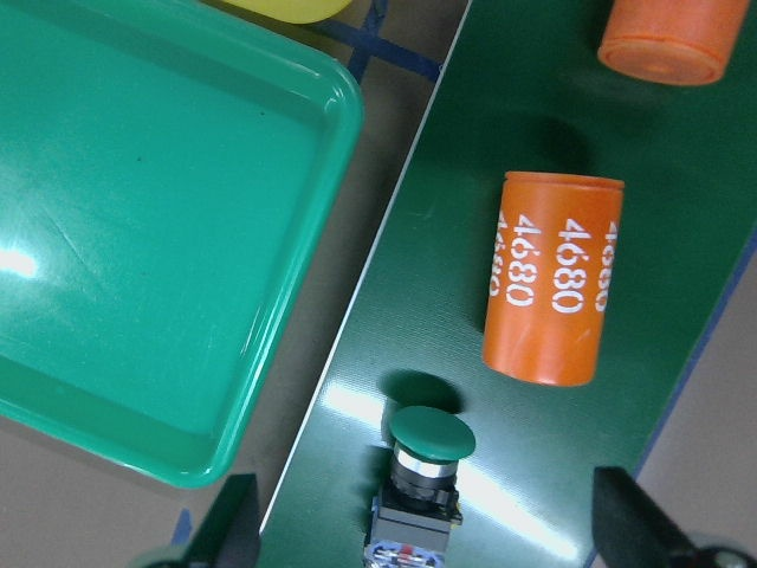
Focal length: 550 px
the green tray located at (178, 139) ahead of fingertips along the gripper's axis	16 centimetres.
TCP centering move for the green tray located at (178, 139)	Left by 13 centimetres, up by 12 centimetres.
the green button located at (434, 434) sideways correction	Right by 1 centimetre.
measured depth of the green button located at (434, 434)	24 centimetres.
